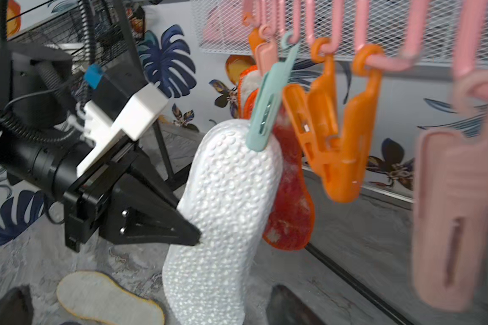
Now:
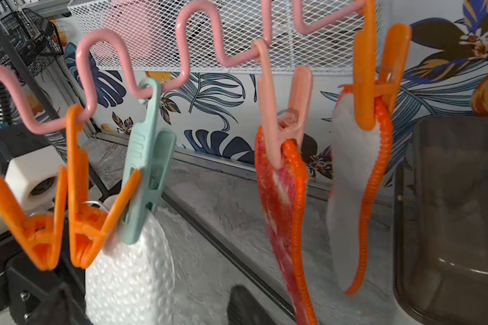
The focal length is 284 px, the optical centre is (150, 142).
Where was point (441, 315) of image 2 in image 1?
out of view
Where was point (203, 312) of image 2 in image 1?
hidden
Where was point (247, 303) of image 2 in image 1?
on the gripper
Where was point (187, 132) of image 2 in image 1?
hidden
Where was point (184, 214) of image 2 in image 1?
hidden
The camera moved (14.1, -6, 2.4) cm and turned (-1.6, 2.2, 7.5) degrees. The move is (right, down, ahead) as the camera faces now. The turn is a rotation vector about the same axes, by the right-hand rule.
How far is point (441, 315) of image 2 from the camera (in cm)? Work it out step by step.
Match in image 1: out of view, so can't triangulate
Depth ≈ 24.4 cm
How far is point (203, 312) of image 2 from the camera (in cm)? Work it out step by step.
Match in image 1: hidden, so can't triangulate
Depth ≈ 44.7 cm
